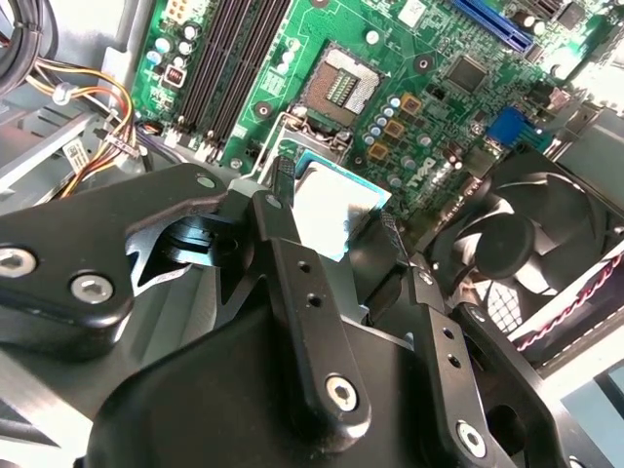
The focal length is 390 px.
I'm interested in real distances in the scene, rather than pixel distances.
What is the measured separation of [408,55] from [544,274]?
150mm

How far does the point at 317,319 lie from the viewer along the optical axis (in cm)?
7.6

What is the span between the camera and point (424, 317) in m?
0.101

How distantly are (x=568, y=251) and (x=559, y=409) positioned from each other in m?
0.101

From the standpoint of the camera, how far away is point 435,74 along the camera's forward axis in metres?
0.245

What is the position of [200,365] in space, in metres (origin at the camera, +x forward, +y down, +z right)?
(0.063, 0.022, -0.018)

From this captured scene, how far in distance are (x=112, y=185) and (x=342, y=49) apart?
0.190 meters

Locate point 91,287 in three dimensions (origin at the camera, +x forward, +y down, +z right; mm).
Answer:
(62, 9, -36)

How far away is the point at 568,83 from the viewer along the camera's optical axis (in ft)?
0.814

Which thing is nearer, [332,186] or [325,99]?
[332,186]

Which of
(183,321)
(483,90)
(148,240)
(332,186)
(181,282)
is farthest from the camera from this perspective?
(181,282)

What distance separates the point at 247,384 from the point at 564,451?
0.226 ft

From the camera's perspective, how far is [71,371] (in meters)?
0.060

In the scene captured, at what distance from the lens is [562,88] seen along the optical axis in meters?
0.249

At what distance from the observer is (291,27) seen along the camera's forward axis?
228 millimetres

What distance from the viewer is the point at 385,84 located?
0.248 m

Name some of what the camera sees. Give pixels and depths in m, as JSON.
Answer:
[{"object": "black cooling fan", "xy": [507, 244], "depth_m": 0.198}]

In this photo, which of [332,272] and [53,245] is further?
[332,272]
